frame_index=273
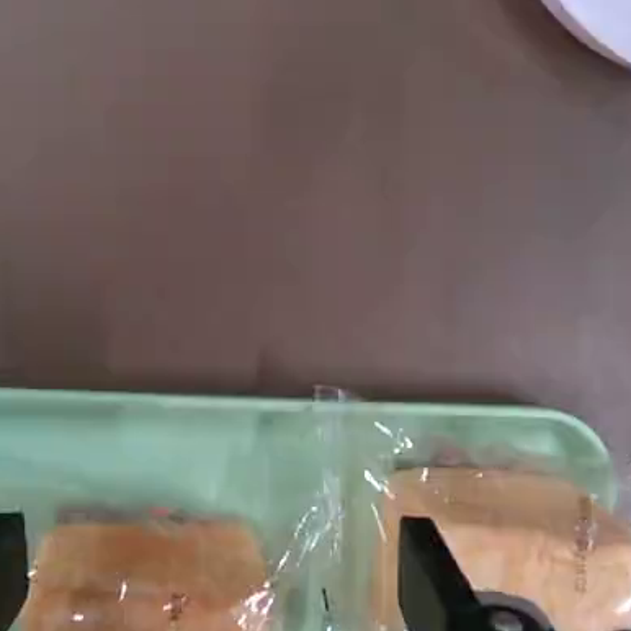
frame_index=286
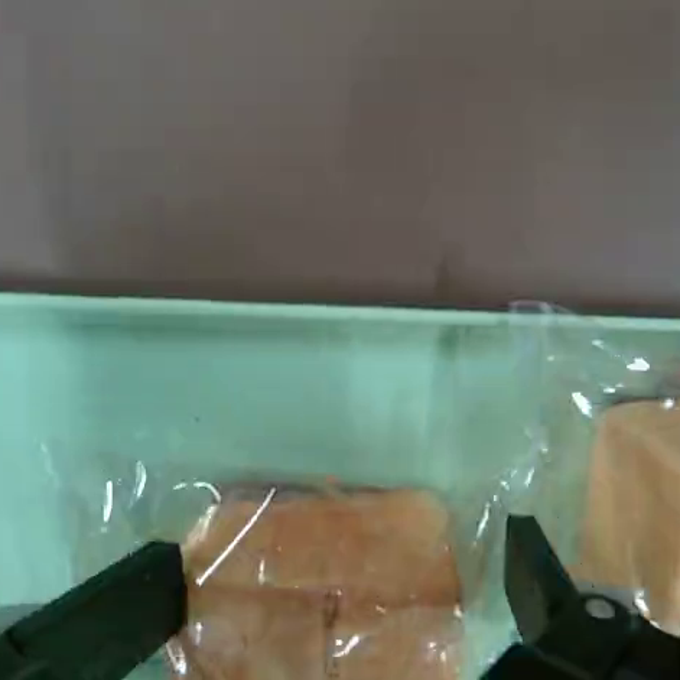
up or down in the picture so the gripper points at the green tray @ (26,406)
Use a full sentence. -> In my own camera frame, to point at the green tray @ (26,406) I have to go up.
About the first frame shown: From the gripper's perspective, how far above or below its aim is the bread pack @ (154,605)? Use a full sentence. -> The gripper's vertical error to the bread pack @ (154,605), expressed in its own frame, is 3.1cm down.
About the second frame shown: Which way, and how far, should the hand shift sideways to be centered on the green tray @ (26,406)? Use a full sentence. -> Measured sideways from the fingers, the position of the green tray @ (26,406) is 8.8cm left.
